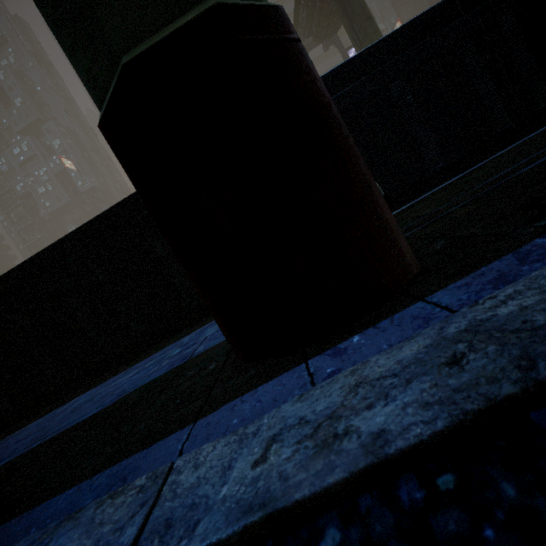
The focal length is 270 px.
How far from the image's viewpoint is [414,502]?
14.7 inches

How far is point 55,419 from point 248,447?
2.99m

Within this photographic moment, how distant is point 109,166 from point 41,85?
61.6 ft

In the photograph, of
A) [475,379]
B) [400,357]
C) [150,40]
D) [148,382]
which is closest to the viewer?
[475,379]

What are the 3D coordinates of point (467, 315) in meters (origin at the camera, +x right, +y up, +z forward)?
(0.44, -0.10, 0.62)

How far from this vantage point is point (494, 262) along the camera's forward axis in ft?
2.73

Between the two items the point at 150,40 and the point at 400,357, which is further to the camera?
the point at 150,40

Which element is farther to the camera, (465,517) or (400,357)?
(400,357)

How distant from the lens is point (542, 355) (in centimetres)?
42

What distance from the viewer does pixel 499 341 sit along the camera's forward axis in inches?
19.4

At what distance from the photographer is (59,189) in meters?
56.4

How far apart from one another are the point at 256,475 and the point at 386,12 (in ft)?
247

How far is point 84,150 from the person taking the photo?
58312mm

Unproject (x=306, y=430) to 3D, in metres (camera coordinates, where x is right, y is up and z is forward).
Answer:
(0.07, -0.32, 0.55)

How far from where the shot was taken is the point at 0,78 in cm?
5594

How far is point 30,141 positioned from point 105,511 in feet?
257

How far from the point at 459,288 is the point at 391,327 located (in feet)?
0.75

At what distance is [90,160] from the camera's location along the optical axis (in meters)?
58.5

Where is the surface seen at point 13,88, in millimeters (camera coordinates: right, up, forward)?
(-53258, 37866, 55969)

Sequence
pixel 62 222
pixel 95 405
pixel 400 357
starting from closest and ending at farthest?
pixel 400 357 < pixel 95 405 < pixel 62 222

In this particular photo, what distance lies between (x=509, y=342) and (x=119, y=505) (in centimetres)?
92

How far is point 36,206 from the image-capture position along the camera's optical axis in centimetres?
5841
